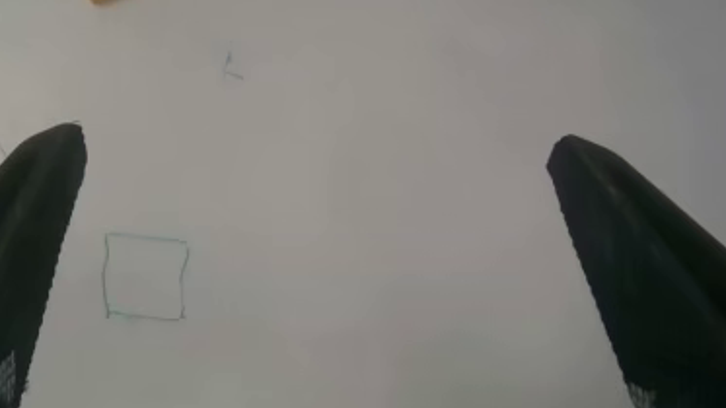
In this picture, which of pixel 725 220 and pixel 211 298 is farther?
pixel 725 220

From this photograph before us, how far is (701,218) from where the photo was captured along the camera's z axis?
0.43 m

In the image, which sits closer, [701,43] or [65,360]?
[65,360]

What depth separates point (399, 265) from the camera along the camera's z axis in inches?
15.47

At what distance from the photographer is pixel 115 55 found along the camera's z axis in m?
0.37

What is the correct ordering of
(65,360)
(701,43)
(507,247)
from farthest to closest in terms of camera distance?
(701,43) → (507,247) → (65,360)

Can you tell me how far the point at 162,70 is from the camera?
0.38 meters

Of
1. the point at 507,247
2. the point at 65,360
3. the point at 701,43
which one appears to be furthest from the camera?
the point at 701,43

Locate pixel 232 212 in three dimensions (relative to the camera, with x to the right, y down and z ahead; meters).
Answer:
(-0.079, 0.005, 0.377)

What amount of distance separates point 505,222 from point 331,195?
108 millimetres

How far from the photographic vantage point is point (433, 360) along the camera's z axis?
0.39m

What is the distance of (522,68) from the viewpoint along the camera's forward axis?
41.4 cm

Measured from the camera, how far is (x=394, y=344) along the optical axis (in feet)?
1.28

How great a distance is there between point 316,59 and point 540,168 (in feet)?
0.51

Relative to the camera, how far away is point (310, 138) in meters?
0.39

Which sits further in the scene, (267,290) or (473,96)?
(473,96)

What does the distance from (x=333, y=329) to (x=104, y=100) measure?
0.649 ft

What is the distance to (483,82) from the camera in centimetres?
41.0

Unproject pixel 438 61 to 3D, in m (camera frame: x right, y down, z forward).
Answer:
(0.046, -0.090, 0.406)

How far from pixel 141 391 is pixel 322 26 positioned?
248 mm

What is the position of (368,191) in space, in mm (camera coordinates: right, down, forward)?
(2, -8, 393)

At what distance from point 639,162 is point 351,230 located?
186mm

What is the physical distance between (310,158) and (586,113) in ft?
0.58
